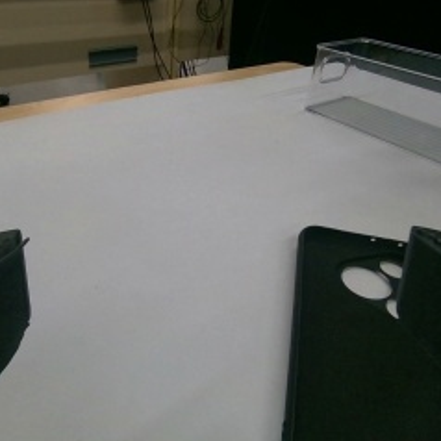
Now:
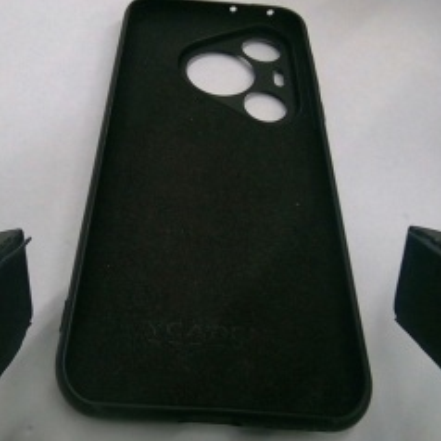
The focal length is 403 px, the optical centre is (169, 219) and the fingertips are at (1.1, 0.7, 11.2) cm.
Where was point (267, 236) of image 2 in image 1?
[417, 405]
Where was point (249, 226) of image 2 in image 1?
[402, 396]
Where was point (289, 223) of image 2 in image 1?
[433, 398]
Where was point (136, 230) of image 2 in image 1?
[321, 384]
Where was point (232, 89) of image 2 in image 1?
[376, 295]
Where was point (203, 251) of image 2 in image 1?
[371, 408]
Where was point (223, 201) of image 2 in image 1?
[380, 374]
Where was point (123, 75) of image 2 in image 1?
[303, 275]
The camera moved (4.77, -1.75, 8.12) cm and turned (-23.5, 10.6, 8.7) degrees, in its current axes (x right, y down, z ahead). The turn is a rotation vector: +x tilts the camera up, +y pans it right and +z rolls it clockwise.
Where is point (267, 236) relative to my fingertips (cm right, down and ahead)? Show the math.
In image 1: (417, 405)
Lens distortion: small
Without the rotation = (417, 405) rotated by (23.5, -10.6, -8.7) degrees = (319, 193)
Shift in x = 319 - 267 = 52 px
Pixels from centre = 319 - 169 = 150 px
Depth = (focal length × move right - pixels from centre × move ahead) / shift = (403 × 4.77 - 150 × 8.12) / 52 = (1922.31 - 1218) / 52 = 704.31 / 52 = 13.5 cm
Right of the camera = (x - centre x) × depth / focal length = (267 - 169) × 13.5 / 403 = 3.3 cm
Down from the camera = (y - centre y) × depth / focal length = (236 - 219) × 13.5 / 403 = 0.6 cm
From the fingertips = (right, down, depth) - fingertips = (3.3, 0.6, 13.5) - (1.1, 0.7, 11.2) = (2.2, -0.1, 2.3) cm
Between the fingers? no
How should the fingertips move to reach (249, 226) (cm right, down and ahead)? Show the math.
In image 1: (402, 396)
Lens distortion: small
Without the rotation = (402, 396) rotated by (23.5, -10.6, -8.7) degrees = (308, 188)
Shift in x = 308 - 249 = 59 px
Pixels from centre = 308 - 169 = 139 px
Depth = (focal length × move right - pixels from centre × move ahead) / shift = (403 × 4.77 - 139 × 8.12) / 59 = (1922.31 - 1128.68) / 59 = 793.63 / 59 = 13.5 cm
Right of the camera = (x - centre x) × depth / focal length = (249 - 169) × 13.5 / 403 = 2.7 cm
Down from the camera = (y - centre y) × depth / focal length = (226 - 219) × 13.5 / 403 = 0.2 cm
From the fingertips = (right, down, depth) - fingertips = (2.7, 0.2, 13.5) - (1.1, 0.7, 11.2) = (1.6, -0.5, 2.3) cm
Between the fingers? no
